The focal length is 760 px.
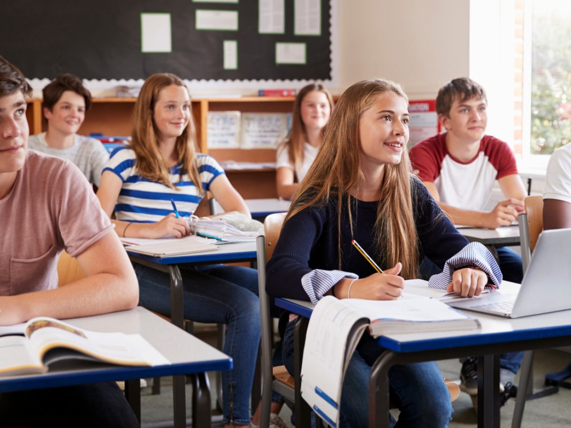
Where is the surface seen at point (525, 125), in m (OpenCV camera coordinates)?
(1.41, -0.52, 4.46)

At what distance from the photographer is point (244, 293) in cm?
280

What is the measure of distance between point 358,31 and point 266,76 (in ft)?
2.44

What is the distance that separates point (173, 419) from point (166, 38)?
10.2ft

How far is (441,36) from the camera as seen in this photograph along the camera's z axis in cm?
464

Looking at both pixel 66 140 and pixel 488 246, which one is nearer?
pixel 488 246

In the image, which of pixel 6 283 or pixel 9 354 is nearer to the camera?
pixel 9 354

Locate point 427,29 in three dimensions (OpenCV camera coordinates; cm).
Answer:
(89, -115, 474)

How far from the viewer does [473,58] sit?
14.6ft

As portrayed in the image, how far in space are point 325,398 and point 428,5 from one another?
367cm

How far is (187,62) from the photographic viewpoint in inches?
212

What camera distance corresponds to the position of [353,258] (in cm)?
210

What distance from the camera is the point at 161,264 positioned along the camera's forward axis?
100 inches

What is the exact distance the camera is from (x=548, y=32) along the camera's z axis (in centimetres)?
425

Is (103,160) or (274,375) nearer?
(274,375)

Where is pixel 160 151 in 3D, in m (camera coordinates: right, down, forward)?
(-0.54, -0.27, 3.30)

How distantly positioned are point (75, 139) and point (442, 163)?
2263 millimetres

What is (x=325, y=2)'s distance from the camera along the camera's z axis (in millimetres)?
5684

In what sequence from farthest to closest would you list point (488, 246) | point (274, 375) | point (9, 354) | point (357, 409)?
point (488, 246)
point (274, 375)
point (357, 409)
point (9, 354)

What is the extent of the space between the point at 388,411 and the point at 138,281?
1593mm

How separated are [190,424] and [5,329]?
1.61m

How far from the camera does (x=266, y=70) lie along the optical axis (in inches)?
220

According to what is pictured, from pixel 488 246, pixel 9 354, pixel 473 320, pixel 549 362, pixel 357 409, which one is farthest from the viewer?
pixel 549 362
